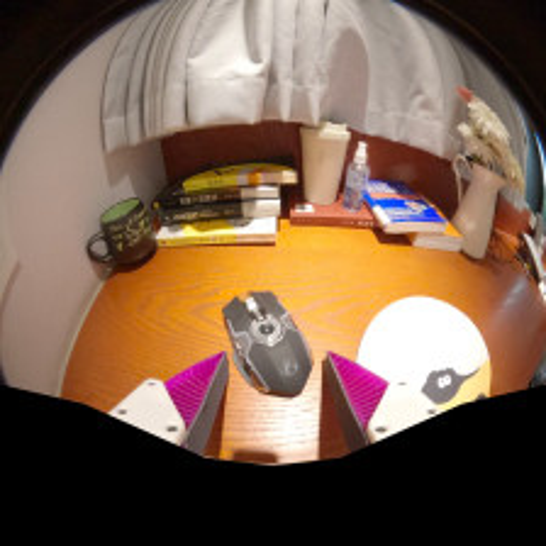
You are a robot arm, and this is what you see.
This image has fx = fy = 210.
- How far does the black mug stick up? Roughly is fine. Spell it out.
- Ninety-nine millimetres
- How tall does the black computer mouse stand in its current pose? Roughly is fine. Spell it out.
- Thirty-eight millimetres
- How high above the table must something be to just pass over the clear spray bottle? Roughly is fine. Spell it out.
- One hundred fifty-three millimetres
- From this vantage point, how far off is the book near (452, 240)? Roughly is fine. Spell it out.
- Three hundred twenty millimetres
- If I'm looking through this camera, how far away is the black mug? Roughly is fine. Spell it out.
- Two hundred seventy millimetres
